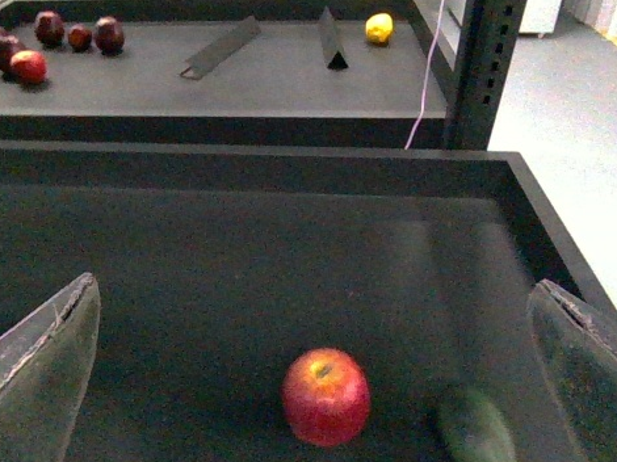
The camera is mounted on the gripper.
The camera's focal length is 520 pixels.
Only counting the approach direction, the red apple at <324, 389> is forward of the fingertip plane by 230 millimetres.
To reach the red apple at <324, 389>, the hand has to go right.
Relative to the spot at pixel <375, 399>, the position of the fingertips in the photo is higher.
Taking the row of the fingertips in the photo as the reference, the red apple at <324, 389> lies below it.
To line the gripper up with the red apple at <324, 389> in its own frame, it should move 39 millimetres to the right and 321 millimetres down.
